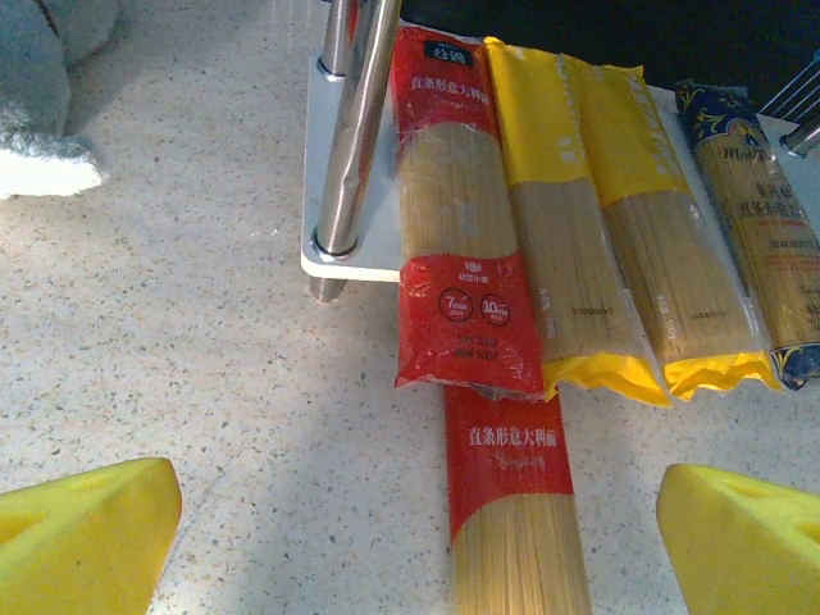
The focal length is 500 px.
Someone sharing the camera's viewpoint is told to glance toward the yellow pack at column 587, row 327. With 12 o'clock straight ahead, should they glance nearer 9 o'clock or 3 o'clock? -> 3 o'clock
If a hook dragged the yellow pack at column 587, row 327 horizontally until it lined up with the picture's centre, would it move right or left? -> left
